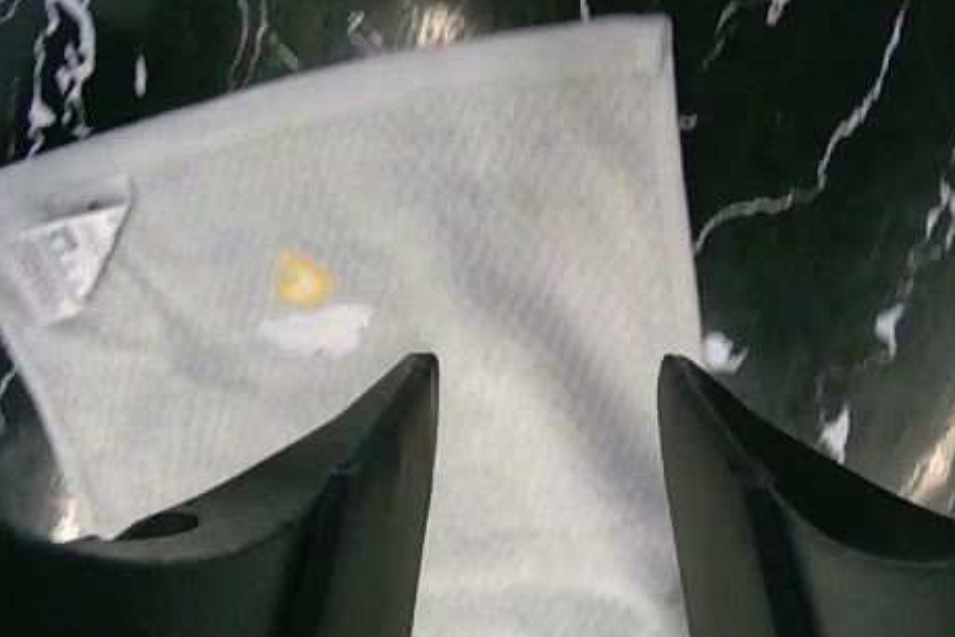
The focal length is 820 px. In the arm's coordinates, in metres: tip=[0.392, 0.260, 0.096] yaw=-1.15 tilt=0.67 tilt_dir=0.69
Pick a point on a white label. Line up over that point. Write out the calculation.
White label: at (59, 259)
Spot straight below the gripper: (611, 274)
Offset right in the picture ≈ -0.181 m
Offset up in the picture ≈ -0.002 m
Picture right, in the arm's axes = (cos(yaw), sin(yaw)) = (cos(-1.15), sin(-1.15)) = (0.408, -0.913)
Picture up, in the arm's axes = (-sin(yaw), cos(yaw)) = (0.913, 0.408)
Move = offset right · picture right + offset up · picture up = -0.181 · (0.408, -0.913) + (-0.002) · (0.913, 0.408) = (-0.076, 0.164) m
New position = tip + move = (0.392, 0.260) + (-0.076, 0.164) = (0.316, 0.424) m
Distance to move = √((-0.076)² + 0.164²) = 0.181 m
Lined up already (within 0.02 m)? 0.181 ≥ 0.02, so no
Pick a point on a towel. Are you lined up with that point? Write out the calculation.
Towel: at (198, 279)
Spot straight below the gripper: (611, 274)
Offset right in the picture ≈ -0.130 m
Offset up in the picture ≈ -0.007 m
Picture right, in the arm's axes = (cos(yaw), sin(yaw)) = (cos(-1.15), sin(-1.15)) = (0.408, -0.913)
Picture up, in the arm's axes = (-sin(yaw), cos(yaw)) = (0.913, 0.408)
Move = offset right · picture right + offset up · picture up = -0.130 · (0.408, -0.913) + (-0.007) · (0.913, 0.408) = (-0.059, 0.116) m
New position = tip + move = (0.392, 0.260) + (-0.059, 0.116) = (0.333, 0.376) m
Distance to move = √((-0.059)² + 0.116²) = 0.130 m
Lined up (within 0.02 m)? 0.130 ≥ 0.02, so no
